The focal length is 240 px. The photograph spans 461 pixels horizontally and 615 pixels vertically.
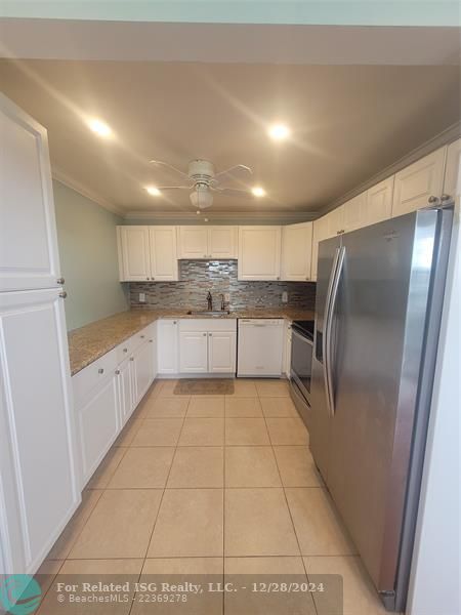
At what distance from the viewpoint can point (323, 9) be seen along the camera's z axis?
73cm

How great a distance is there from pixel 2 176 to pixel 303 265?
2.88 m

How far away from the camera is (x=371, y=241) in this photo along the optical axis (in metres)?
1.07

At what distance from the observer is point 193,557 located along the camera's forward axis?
1217 mm

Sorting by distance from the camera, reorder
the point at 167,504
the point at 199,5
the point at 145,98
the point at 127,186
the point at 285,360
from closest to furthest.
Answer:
1. the point at 199,5
2. the point at 145,98
3. the point at 167,504
4. the point at 127,186
5. the point at 285,360

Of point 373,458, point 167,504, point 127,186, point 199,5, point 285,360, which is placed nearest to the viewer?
point 199,5

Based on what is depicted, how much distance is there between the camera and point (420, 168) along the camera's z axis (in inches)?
52.2

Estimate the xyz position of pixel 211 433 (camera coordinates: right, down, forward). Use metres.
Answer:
(-0.17, 1.13, 2.18)

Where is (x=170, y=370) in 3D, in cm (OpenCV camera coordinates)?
(-81, 85, 325)

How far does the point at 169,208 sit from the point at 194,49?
254 cm

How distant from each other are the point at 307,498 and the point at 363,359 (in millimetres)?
1078

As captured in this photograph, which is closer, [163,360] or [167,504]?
[167,504]

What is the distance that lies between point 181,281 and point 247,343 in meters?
1.37

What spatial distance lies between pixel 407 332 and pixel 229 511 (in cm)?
142

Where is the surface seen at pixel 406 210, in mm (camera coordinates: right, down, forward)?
(1047, -577, 1441)

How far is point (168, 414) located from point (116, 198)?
2.49 m

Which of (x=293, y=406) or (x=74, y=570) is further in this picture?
(x=293, y=406)

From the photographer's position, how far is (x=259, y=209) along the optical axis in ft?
10.8

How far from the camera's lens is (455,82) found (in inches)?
43.9

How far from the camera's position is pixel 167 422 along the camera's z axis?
91.5 inches

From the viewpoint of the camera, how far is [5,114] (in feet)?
2.99

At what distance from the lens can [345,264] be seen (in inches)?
49.9

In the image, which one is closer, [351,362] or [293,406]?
[351,362]
